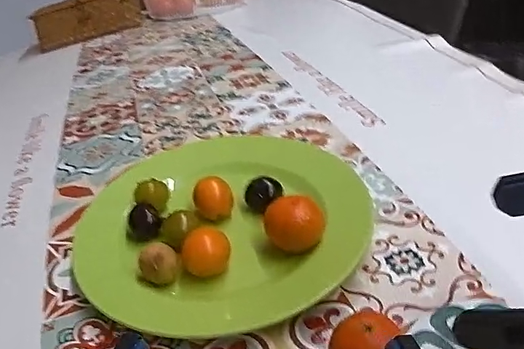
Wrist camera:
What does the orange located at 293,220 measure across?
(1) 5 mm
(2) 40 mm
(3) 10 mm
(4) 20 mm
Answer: 2
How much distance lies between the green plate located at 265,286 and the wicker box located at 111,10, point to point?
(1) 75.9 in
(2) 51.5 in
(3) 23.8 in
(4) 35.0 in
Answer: 4
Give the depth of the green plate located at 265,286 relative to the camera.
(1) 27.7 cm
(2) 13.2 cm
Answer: 1
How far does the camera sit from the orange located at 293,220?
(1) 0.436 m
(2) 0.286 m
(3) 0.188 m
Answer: 2
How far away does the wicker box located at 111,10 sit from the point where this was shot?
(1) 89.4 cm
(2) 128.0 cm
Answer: 1
